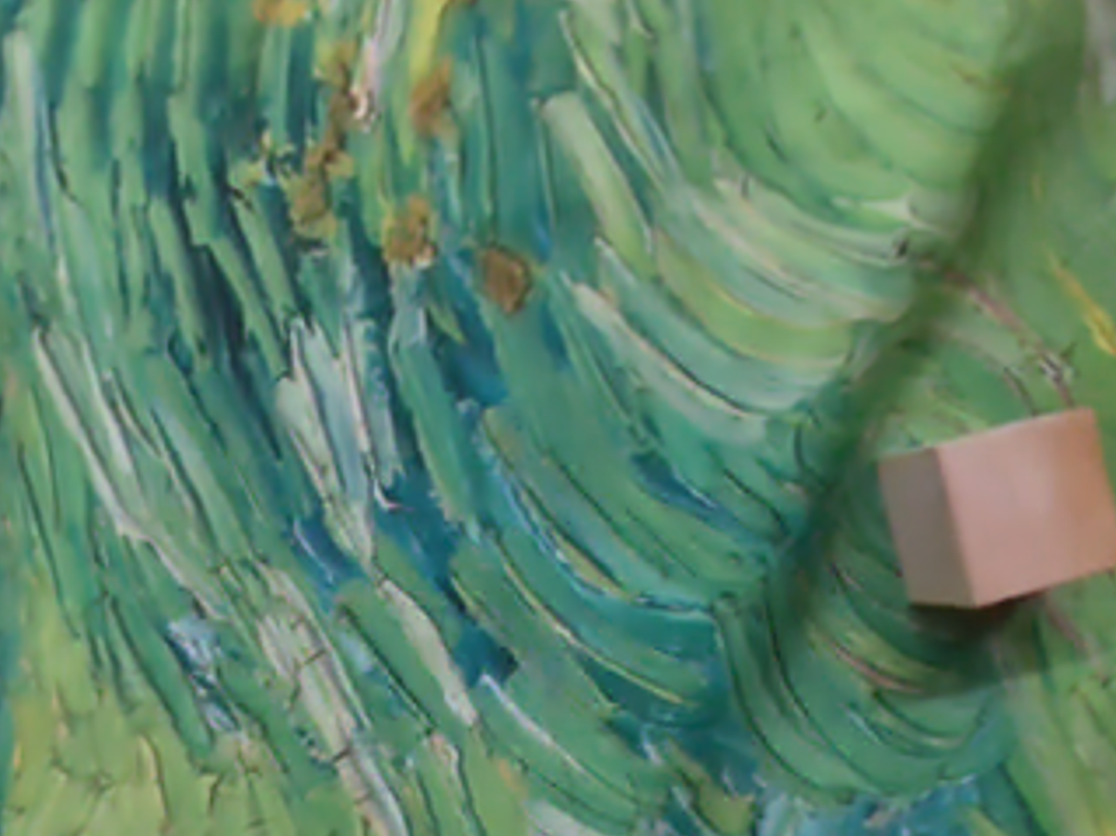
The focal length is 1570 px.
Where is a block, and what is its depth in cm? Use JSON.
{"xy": [998, 498], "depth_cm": 29.8}
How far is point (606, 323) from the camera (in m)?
0.320
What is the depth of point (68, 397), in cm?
30.6
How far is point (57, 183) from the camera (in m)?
0.308
